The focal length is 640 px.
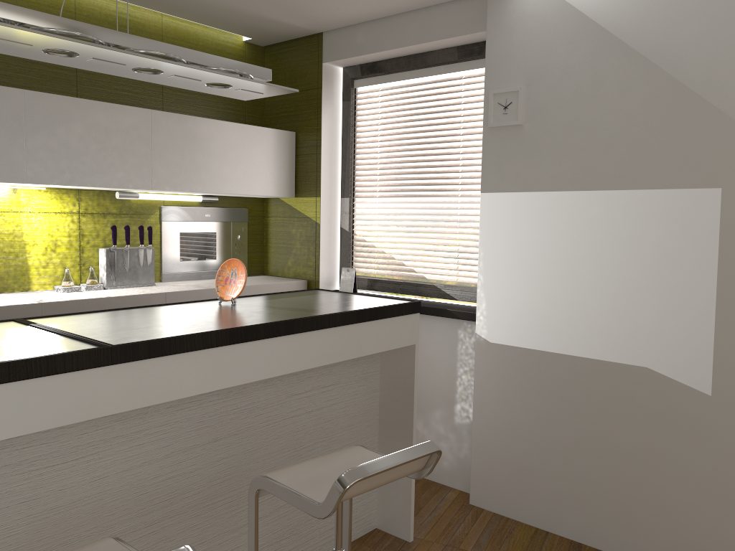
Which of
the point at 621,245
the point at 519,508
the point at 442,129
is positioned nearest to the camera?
the point at 621,245

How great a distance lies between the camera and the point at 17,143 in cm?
293

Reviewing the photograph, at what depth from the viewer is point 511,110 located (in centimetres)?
308

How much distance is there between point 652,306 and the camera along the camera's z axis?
273 centimetres

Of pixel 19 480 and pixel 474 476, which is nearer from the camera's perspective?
pixel 19 480

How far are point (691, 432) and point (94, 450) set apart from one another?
2.30 metres

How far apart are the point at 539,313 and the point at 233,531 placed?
168 centimetres

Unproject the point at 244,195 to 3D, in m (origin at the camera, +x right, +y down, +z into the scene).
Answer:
(-0.78, -0.51, 4.04)

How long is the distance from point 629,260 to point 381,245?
5.51 feet

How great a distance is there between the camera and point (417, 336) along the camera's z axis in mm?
2892

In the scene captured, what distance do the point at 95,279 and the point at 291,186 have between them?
1383mm

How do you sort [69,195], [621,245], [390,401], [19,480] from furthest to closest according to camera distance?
[69,195]
[390,401]
[621,245]
[19,480]

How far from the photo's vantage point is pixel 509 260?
3.15 meters

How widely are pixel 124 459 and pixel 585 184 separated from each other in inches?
86.7

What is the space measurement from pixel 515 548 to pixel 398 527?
55 cm

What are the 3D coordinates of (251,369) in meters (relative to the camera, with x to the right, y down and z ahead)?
(-0.39, 0.32, 2.16)

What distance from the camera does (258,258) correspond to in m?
4.48

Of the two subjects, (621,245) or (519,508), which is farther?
(519,508)

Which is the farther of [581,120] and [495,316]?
[495,316]

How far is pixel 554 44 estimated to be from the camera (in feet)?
9.66

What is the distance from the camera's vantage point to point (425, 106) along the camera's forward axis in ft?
12.4

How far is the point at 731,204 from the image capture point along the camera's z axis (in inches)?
98.8

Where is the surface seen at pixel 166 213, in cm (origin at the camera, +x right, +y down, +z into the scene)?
(-123, -38, 389)
